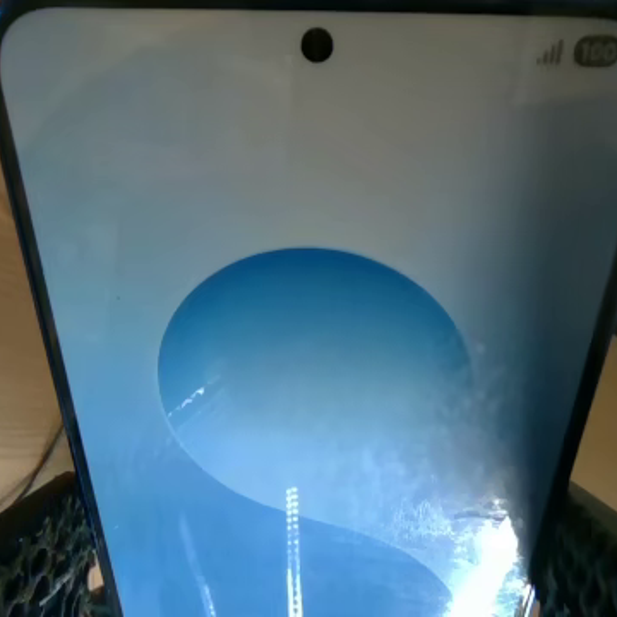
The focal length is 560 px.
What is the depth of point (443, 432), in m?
0.082
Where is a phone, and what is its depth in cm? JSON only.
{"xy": [329, 180], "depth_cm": 6.8}
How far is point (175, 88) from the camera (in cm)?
6.4
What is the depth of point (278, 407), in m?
0.082
